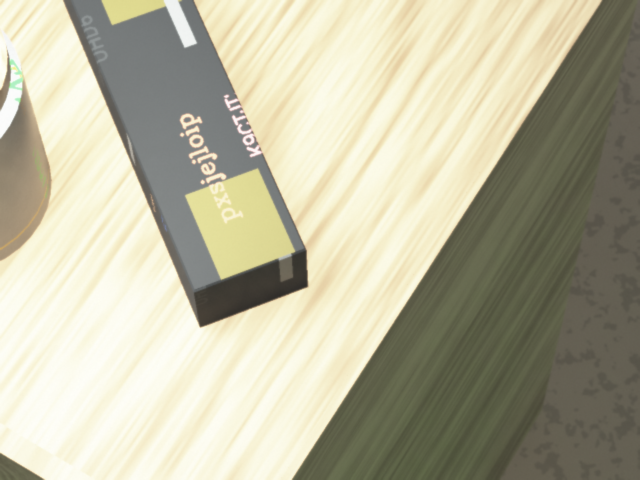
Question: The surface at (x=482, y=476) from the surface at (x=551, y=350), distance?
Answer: ~10.2 centimeters

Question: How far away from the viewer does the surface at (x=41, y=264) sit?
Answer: ~90.0 centimeters

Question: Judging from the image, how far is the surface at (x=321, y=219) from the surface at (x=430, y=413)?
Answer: ~22.4 centimeters

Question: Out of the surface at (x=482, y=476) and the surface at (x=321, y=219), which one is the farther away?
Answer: the surface at (x=482, y=476)

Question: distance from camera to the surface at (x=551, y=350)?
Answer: ~144.4 centimeters

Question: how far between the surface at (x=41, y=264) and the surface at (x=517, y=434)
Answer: ~67.9 centimeters

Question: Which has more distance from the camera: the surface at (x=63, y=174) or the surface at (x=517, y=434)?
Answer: the surface at (x=517, y=434)

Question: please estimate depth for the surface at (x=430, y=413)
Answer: ~109.9 centimeters

